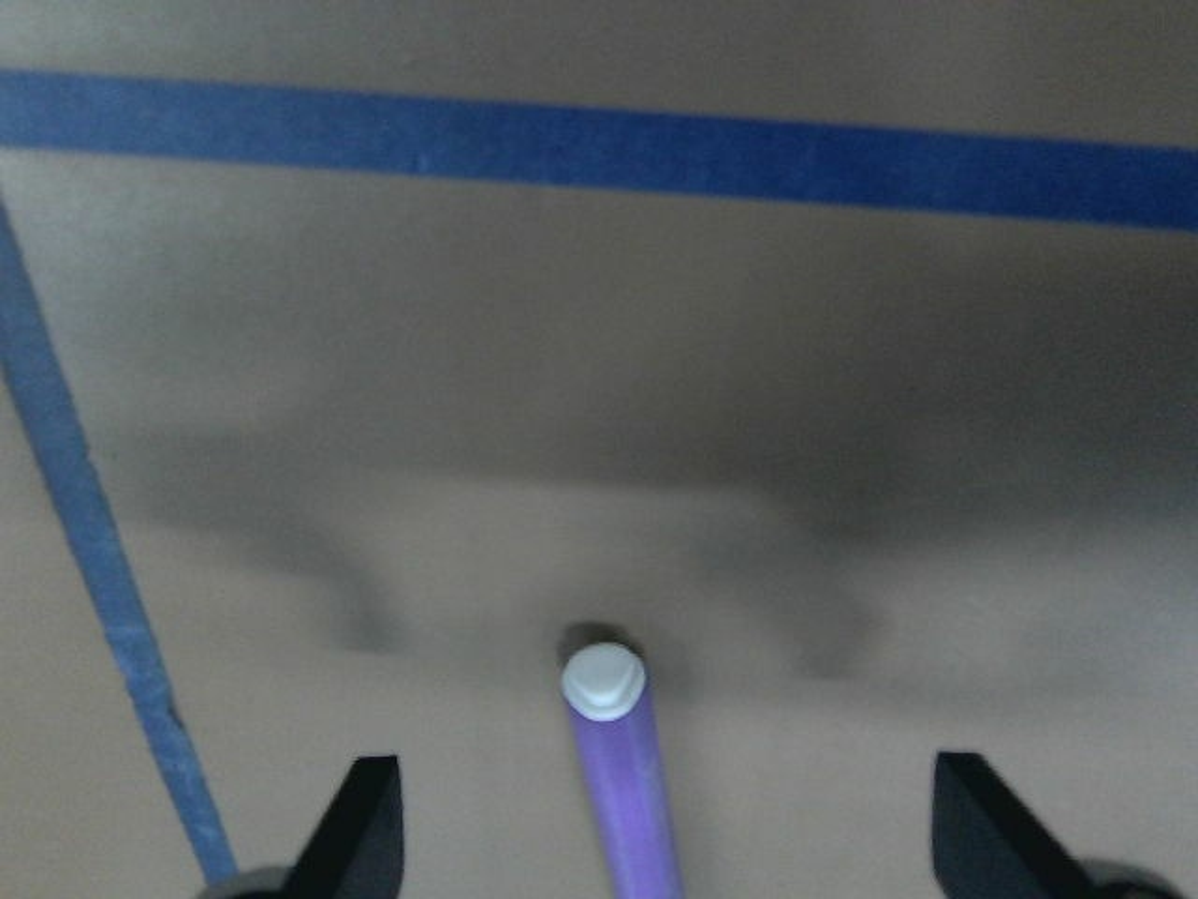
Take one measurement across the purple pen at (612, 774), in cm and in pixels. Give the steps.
Real size ≈ 1.5 cm
Endpoints: (585, 779), (661, 767)
Size in the image = √((661 - 585)² + (779 - 767)²) = 77 px
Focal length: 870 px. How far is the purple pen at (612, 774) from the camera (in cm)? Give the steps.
Depth = focal length × real size / size in the image = 870 × 1.5 / 77 = 16.9 cm
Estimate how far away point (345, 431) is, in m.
0.138
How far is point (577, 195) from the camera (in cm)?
11.4
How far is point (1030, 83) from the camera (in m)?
0.102
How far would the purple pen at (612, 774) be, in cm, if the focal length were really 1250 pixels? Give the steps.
Depth = focal length × real size / size in the image = 1250 × 1.5 / 77 = 24.4 cm
